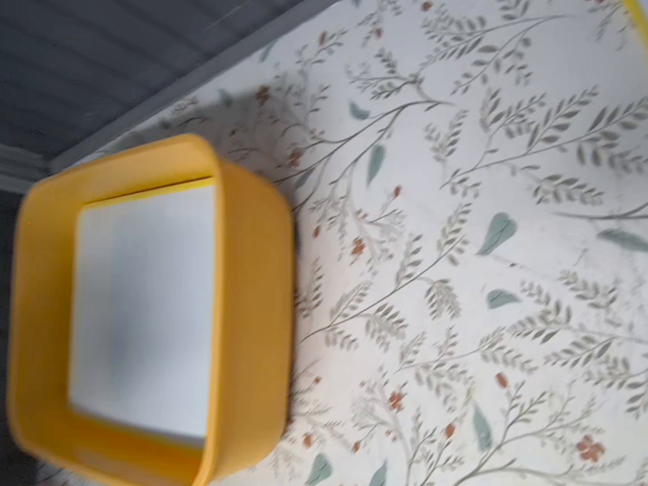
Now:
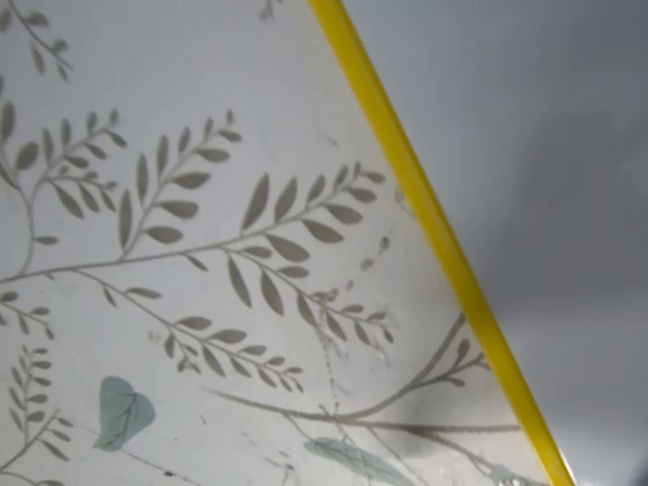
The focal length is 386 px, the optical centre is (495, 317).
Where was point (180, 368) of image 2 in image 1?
[538, 203]
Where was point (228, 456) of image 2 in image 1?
[550, 249]
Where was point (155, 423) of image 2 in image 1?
[514, 235]
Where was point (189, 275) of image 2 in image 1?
[558, 155]
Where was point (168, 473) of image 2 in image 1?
[512, 264]
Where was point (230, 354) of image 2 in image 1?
[567, 190]
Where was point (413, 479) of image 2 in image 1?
out of view
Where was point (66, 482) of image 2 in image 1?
[450, 279]
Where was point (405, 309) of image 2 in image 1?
out of view
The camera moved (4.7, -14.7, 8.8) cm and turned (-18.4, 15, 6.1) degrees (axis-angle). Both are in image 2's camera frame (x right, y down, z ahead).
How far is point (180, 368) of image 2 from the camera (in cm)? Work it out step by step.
In image 1: (538, 203)
Lens distortion: small, but non-square pixels can throw off triangulation
Estimated depth ≈ 10.9 cm
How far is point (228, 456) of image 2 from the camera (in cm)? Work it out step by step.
In image 1: (550, 249)
Lens distortion: small, but non-square pixels can throw off triangulation
Estimated depth ≈ 11.6 cm
